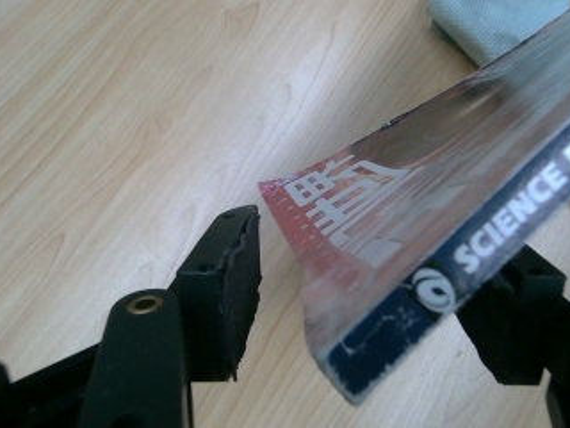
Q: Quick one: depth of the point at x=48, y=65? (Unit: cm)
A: The camera is 30.9 centimeters from the point at x=48, y=65.
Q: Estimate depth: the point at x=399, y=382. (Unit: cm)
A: Its depth is about 24.8 centimeters.
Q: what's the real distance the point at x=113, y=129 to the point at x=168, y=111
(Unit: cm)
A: It's about 4.2 centimeters.
